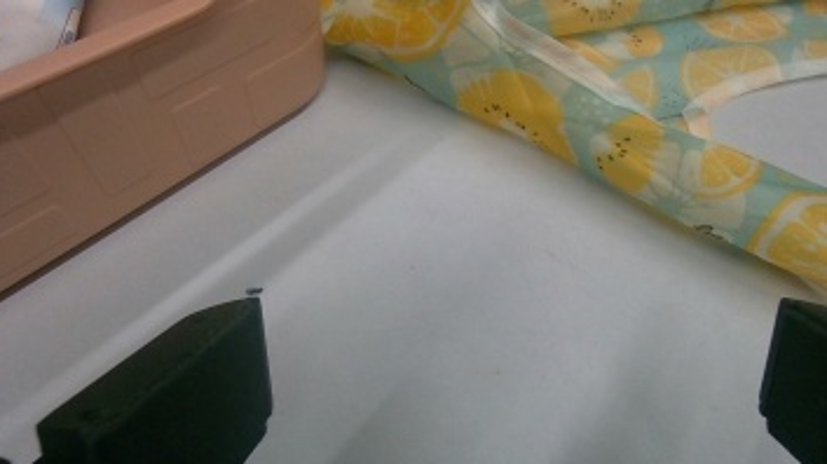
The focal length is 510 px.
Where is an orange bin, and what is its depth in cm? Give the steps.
Position in the image: (115, 130)
Opposite edges: (73, 43), (165, 190)
Size in pixels = √((165 − 73)² + (190 − 43)²) = 173 px
True size ≈ 4.6 cm
Depth = focal length × true size ÷ size in pixels = 510 × 4.6 ÷ 173 = 13.6 cm
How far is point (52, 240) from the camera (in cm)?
13.2
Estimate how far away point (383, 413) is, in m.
0.126
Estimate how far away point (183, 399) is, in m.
0.065
